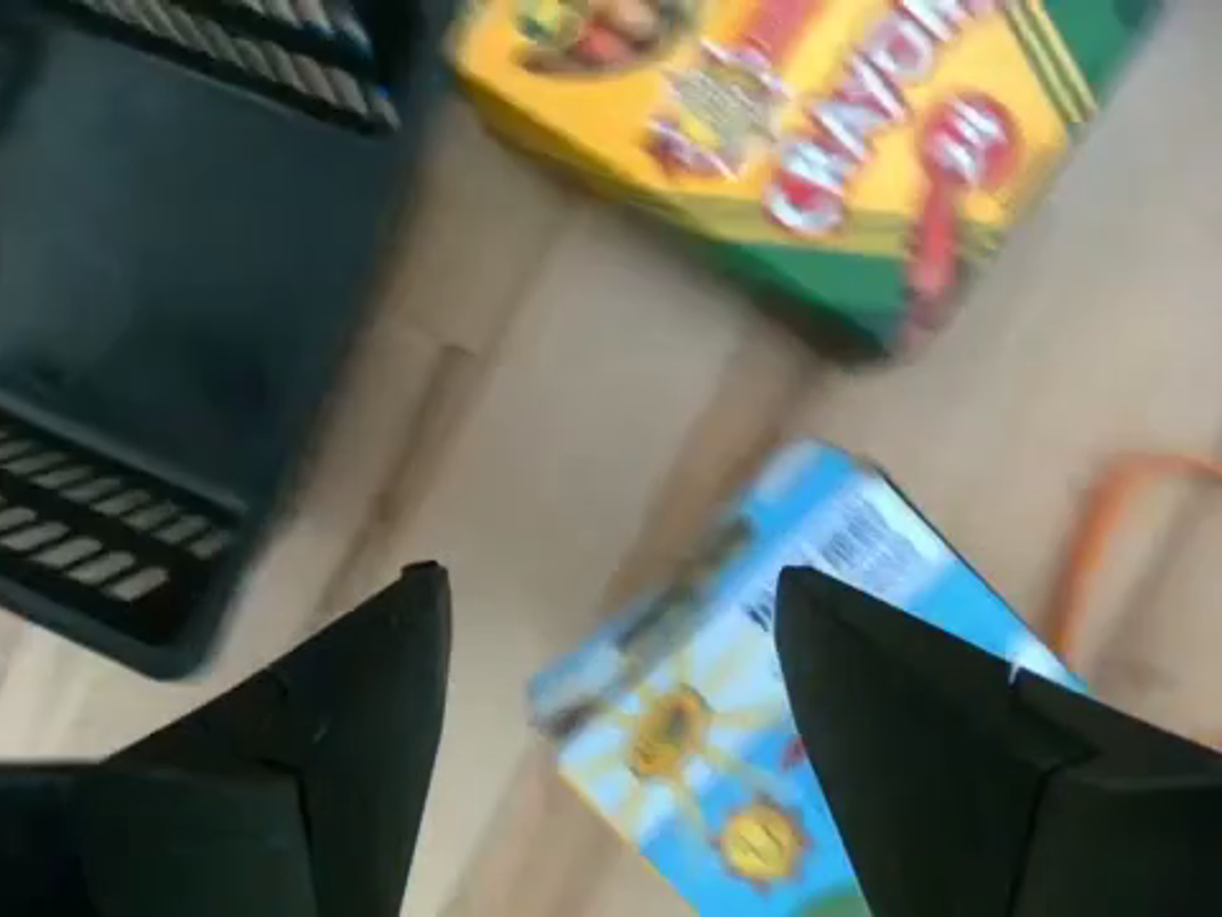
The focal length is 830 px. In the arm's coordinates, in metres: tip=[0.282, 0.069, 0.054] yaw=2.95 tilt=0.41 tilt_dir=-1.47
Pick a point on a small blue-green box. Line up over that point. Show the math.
Small blue-green box: pixel (744, 727)
Spot straight below the gripper: (631, 572)
Error right in the picture ≈ 0.019 m
Error up in the picture ≈ -0.022 m
Picture right, in the arm's axes = (cos(yaw), sin(yaw)) = (cos(2.95), sin(2.95)) = (-0.982, 0.190)
Picture up, in the arm's axes = (-sin(yaw), cos(yaw)) = (-0.190, -0.982)
Move = error right × picture right + error up × picture up = 0.019 × (-0.982, 0.190) + (-0.022) × (-0.190, -0.982) = (-0.014, 0.025) m
Target = tip + move = (0.282, 0.069) + (-0.014, 0.025) = (0.268, 0.094) m
Distance to move = √((-0.014)² + 0.025²) = 0.029 m
Lined up before the move (within 0.02 m)? 0.029 ≥ 0.02, so no
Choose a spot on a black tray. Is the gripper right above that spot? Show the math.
Black tray: pixel (26, 281)
Spot straight below the gripper: (631, 572)
Error right in the picture ≈ -0.130 m
Error up in the picture ≈ 0.063 m
Picture right, in the arm's axes = (cos(yaw), sin(yaw)) = (cos(2.95), sin(2.95)) = (-0.982, 0.190)
Picture up, in the arm's axes = (-sin(yaw), cos(yaw)) = (-0.190, -0.982)
Move = error right × picture right + error up × picture up = -0.130 × (-0.982, 0.190) + 0.063 × (-0.190, -0.982) = (0.116, -0.087) m
Target = tip + move = (0.282, 0.069) + (0.116, -0.087) = (0.398, -0.018) m
Distance to move = √(0.116² + (-0.087)²) = 0.145 m
Lined up (within 0.02 m)? 0.145 ≥ 0.02, so no
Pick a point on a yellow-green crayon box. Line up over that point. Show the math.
Yellow-green crayon box: pixel (818, 128)
Spot straight below the gripper: (631, 572)
Error right in the picture ≈ 0.033 m
Error up in the picture ≈ 0.077 m
Picture right, in the arm's axes = (cos(yaw), sin(yaw)) = (cos(2.95), sin(2.95)) = (-0.982, 0.190)
Picture up, in the arm's axes = (-sin(yaw), cos(yaw)) = (-0.190, -0.982)
Move = error right × picture right + error up × picture up = 0.033 × (-0.982, 0.190) + 0.077 × (-0.190, -0.982) = (-0.047, -0.069) m
Target = tip + move = (0.282, 0.069) + (-0.047, -0.069) = (0.235, 0.000) m
Distance to move = √((-0.047)² + (-0.069)²) = 0.083 m
Lined up before the move (within 0.02 m)? 0.083 ≥ 0.02, so no
